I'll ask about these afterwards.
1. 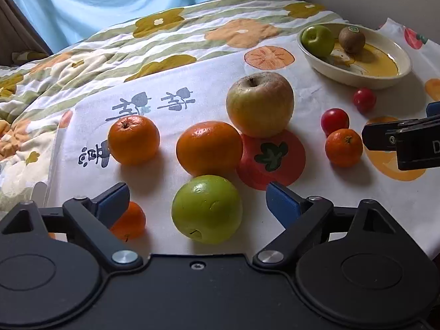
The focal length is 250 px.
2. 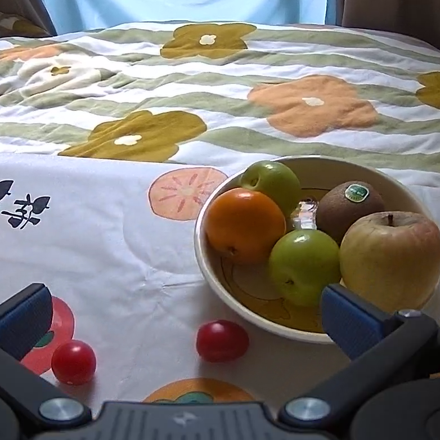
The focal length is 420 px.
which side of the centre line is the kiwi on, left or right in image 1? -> right
